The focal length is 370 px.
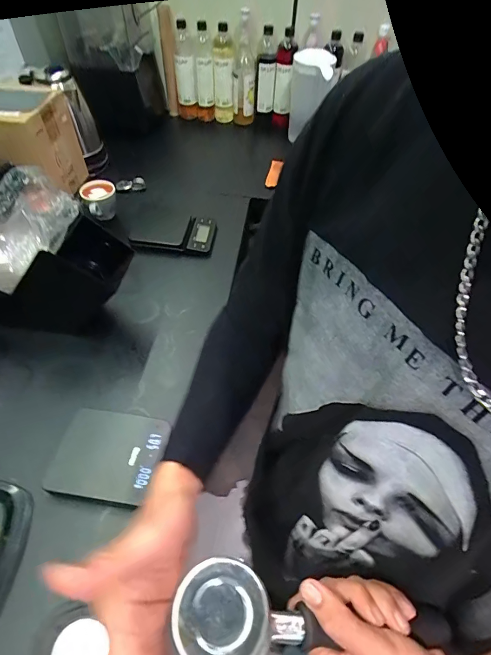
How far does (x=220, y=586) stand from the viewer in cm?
22.7

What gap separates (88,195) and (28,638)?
84.3 centimetres

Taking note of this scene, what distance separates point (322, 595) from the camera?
0.285m

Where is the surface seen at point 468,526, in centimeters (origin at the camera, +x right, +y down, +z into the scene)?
(13.7, 12.3, 22.8)

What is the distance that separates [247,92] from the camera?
4.212 ft

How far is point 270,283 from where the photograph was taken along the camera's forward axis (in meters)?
0.425

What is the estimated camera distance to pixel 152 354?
27.93 inches

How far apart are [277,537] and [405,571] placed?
16.6 cm

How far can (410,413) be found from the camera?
232 millimetres

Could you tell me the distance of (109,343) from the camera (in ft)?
2.318

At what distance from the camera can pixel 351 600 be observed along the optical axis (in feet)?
0.979

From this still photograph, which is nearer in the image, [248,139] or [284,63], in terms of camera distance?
[284,63]

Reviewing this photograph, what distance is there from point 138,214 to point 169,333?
44.9 cm

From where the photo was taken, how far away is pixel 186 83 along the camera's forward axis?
1323 mm

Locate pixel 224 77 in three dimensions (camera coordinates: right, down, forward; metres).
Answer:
(-0.071, -0.834, 1.238)

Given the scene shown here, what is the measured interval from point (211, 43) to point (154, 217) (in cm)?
61.3

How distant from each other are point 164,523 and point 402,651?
0.194 meters

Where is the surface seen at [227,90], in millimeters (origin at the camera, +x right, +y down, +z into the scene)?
(-61, -811, 1272)

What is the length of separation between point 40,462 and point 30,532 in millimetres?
96

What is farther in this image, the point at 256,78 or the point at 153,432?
the point at 256,78

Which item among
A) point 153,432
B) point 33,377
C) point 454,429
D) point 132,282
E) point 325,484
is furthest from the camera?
point 132,282

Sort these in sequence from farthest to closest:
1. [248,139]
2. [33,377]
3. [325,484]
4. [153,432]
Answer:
1. [248,139]
2. [33,377]
3. [153,432]
4. [325,484]
